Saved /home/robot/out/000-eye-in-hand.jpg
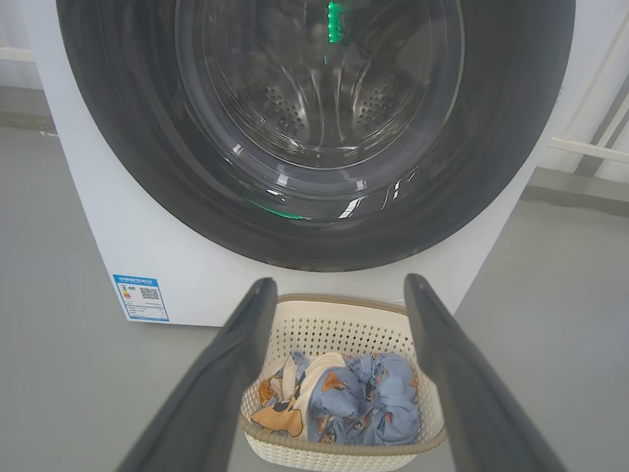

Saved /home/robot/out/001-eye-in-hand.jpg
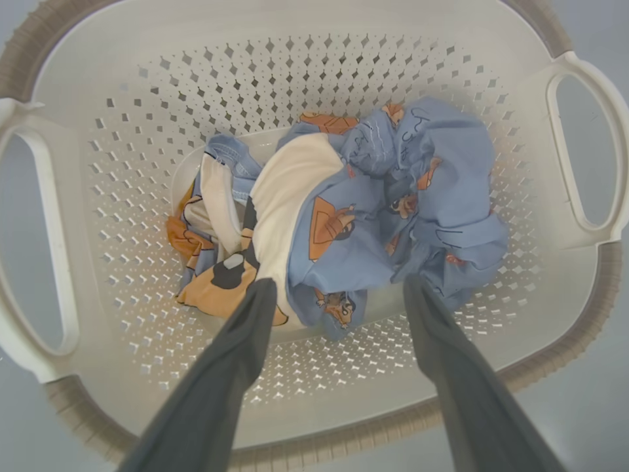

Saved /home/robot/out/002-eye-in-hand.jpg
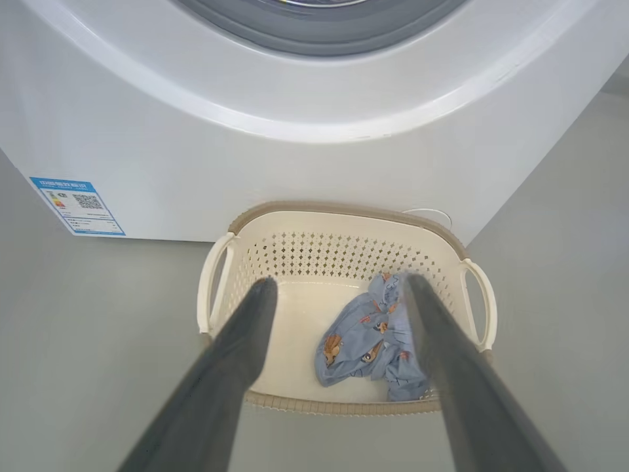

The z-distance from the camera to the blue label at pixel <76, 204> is 412 millimetres.
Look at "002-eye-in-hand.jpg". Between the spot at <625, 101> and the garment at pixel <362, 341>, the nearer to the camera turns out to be the garment at pixel <362, 341>.
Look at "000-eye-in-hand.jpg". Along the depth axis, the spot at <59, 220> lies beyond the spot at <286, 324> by 262 millimetres.
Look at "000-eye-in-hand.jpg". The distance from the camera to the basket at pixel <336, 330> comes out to 563 millimetres.
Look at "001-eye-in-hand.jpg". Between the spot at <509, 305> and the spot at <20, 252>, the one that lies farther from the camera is the spot at <20, 252>.
